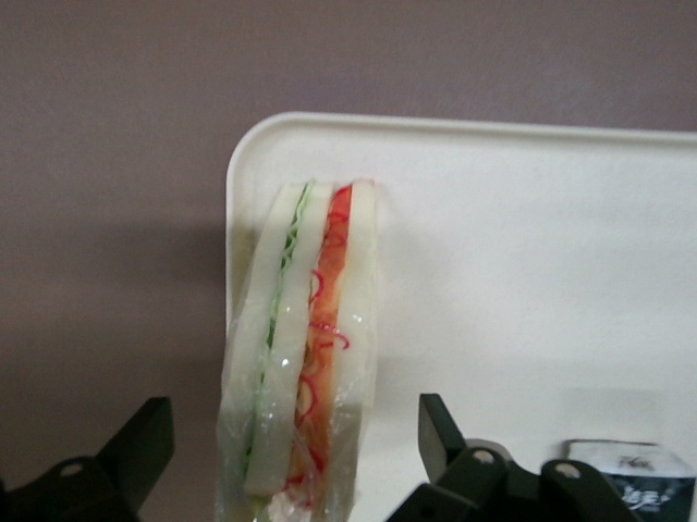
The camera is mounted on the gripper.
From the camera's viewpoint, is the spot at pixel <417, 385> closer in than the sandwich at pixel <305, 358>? No.
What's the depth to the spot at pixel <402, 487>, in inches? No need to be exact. 9 inches.
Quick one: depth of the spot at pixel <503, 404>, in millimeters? 225 millimeters.
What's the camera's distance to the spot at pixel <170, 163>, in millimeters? 213 millimeters.
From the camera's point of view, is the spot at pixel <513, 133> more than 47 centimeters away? No.
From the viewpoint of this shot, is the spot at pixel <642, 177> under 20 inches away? Yes.
